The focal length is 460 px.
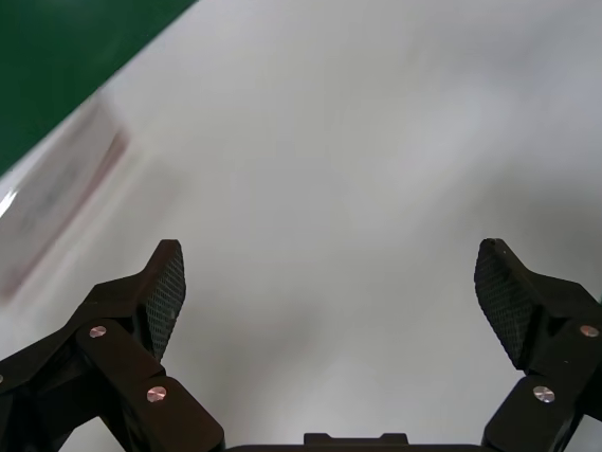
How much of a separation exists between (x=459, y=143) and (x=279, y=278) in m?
0.245

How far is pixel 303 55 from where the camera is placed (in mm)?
479

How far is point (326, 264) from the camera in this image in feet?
1.409

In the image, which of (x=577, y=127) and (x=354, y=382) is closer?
(x=354, y=382)

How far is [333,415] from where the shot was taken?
0.397 meters

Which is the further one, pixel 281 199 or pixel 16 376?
pixel 281 199

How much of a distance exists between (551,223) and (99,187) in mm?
457

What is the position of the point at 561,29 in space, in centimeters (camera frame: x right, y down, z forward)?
(31.8, -24.1, 56.5)

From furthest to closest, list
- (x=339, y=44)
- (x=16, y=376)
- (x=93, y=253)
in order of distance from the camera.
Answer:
(x=339, y=44) → (x=93, y=253) → (x=16, y=376)

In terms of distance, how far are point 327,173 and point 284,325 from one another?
153 millimetres

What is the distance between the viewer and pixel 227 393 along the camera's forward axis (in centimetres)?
38.3

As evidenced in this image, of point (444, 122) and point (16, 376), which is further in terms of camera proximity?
point (444, 122)

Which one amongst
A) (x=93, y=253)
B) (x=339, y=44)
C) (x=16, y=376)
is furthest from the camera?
(x=339, y=44)

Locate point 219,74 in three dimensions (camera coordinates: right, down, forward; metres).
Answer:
(-0.081, -0.150, 0.454)

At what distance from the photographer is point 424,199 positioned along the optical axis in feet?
1.536

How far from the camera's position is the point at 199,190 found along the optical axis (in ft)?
1.386

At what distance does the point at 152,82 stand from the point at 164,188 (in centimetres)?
10.9

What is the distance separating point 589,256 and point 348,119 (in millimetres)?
298

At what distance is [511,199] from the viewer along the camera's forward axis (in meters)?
0.491

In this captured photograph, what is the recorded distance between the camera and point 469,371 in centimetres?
43.5

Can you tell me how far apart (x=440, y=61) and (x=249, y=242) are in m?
0.299

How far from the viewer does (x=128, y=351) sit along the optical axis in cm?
9.8

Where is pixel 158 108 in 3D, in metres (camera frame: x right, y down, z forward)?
(-0.135, -0.111, 0.433)
